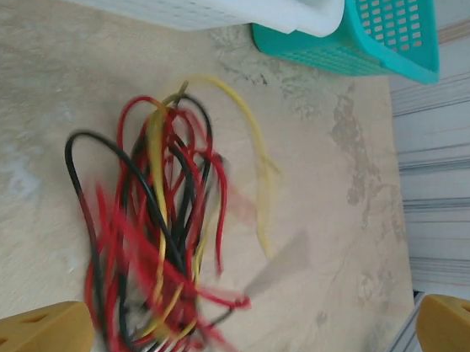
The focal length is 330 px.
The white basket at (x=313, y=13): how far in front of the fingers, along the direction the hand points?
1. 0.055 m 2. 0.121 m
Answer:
2
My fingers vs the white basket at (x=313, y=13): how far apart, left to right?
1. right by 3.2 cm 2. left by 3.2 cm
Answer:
1
